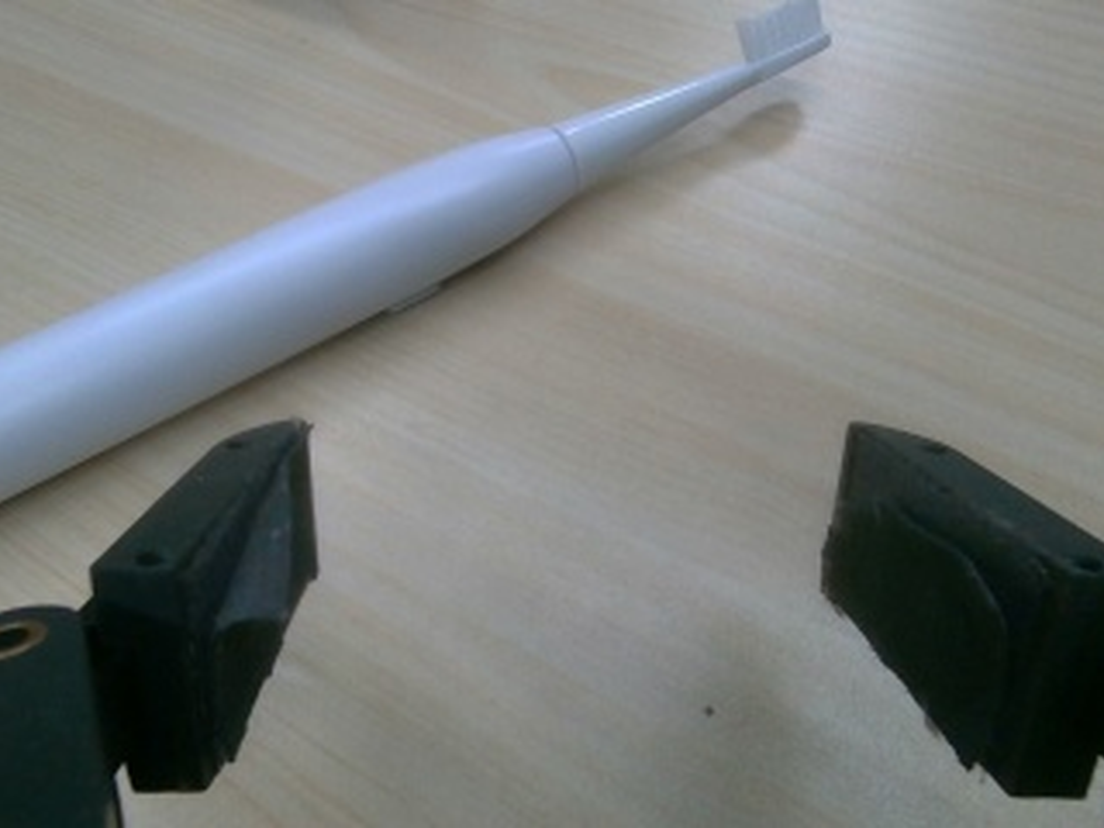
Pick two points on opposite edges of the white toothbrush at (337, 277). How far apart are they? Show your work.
Physical span ≈ 2.5 cm
Edges: (308, 213), (358, 323)
Span in the image = √((358 - 308)² + (323 - 213)²) = 121 px
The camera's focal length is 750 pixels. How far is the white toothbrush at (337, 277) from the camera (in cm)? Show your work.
Distance = focal length × physical span / span in the image = 750 × 2.5 / 121 = 15.5 cm
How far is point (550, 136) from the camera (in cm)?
17.0
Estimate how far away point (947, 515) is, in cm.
7.6
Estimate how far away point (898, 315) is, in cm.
16.5
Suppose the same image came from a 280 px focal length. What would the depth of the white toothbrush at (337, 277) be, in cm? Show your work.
Distance = focal length × physical span / span in the image = 280 × 2.5 / 121 = 5.8 cm
